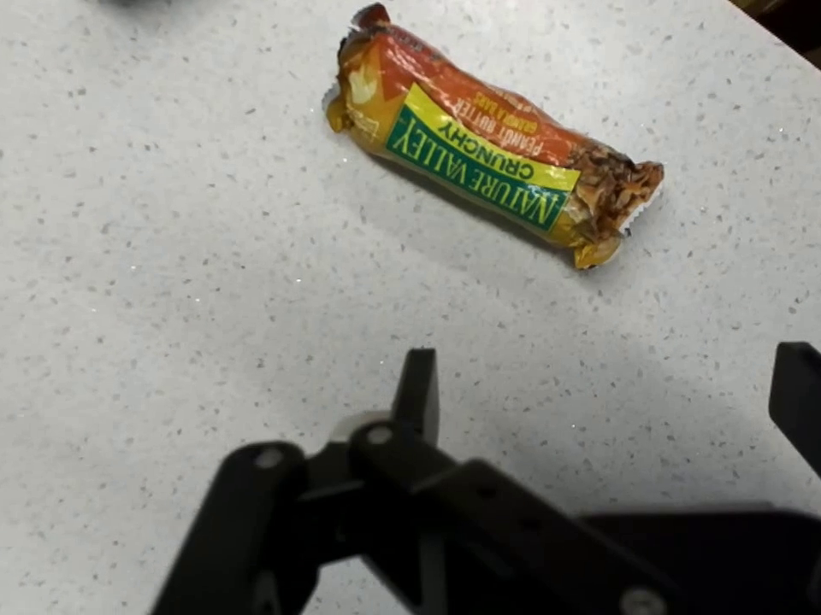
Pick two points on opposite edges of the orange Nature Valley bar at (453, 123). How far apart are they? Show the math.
Real span ≈ 11.9 cm
Opposite edges: (337, 57), (631, 225)
Span in pixels = √((631 − 337)² + (225 − 57)²) = 339 px
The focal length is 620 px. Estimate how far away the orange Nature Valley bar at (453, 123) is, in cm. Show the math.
Distance from the camera = focal length × real span ÷ span in pixels = 620 × 11.9 ÷ 339 = 21.8 cm
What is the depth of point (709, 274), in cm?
25.3
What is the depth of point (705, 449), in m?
0.267
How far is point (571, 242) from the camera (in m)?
0.228
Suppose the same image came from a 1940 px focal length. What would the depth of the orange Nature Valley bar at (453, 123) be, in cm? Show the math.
Distance from the camera = focal length × real span ÷ span in pixels = 1940 × 11.9 ÷ 339 = 68.1 cm
